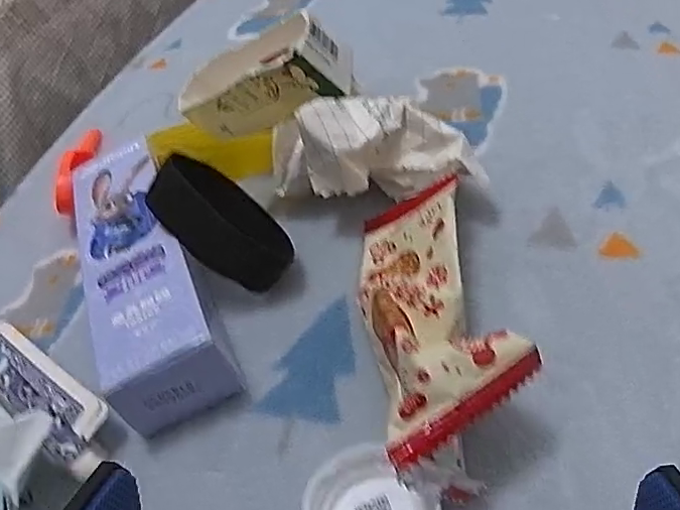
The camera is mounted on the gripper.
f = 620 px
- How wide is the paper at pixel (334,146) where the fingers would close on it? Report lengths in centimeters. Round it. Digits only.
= 4
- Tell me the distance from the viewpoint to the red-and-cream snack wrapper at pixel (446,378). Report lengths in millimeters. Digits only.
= 156
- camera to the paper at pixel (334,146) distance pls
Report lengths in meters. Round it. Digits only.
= 0.23
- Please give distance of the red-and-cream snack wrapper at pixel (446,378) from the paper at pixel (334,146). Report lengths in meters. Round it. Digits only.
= 0.11
